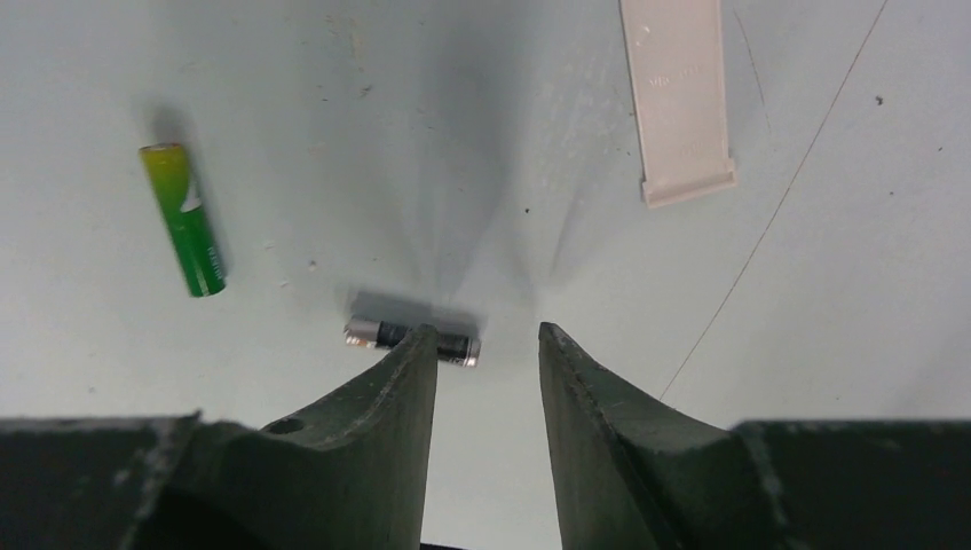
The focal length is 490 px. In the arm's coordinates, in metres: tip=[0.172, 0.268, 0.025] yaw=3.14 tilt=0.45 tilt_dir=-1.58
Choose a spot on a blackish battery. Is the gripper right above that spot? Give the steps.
Blackish battery: at (379, 335)
Going straight down, the gripper lands at: (487, 312)
Offset right in the picture ≈ -0.035 m
Offset up in the picture ≈ -0.008 m
Picture right, in the arm's axes = (cos(yaw), sin(yaw)) = (cos(3.14), sin(3.14)) = (-1.000, 0.002)
Picture up, in the arm's axes = (-sin(yaw), cos(yaw)) = (-0.002, -1.000)
Move = offset right · picture right + offset up · picture up = -0.035 · (-1.000, 0.002) + (-0.008) · (-0.002, -1.000) = (0.035, 0.008) m
Target = tip + move = (0.172, 0.268) + (0.035, 0.008) = (0.207, 0.276) m
Length of the move = √(0.035² + 0.008²) = 0.036 m
Lined up (within 0.02 m)? 0.036 ≥ 0.02, so no
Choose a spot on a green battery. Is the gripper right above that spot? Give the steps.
Green battery: at (163, 157)
Going straight down, the gripper lands at: (487, 312)
Offset right in the picture ≈ -0.083 m
Offset up in the picture ≈ 0.053 m
Picture right, in the arm's axes = (cos(yaw), sin(yaw)) = (cos(3.14), sin(3.14)) = (-1.000, 0.002)
Picture up, in the arm's axes = (-sin(yaw), cos(yaw)) = (-0.002, -1.000)
Move = offset right · picture right + offset up · picture up = -0.083 · (-1.000, 0.002) + 0.053 · (-0.002, -1.000) = (0.083, -0.053) m
Target = tip + move = (0.172, 0.268) + (0.083, -0.053) = (0.255, 0.215) m
Length of the move = √(0.083² + (-0.053)²) = 0.098 m
Lined up (within 0.02 m)? 0.098 ≥ 0.02, so no
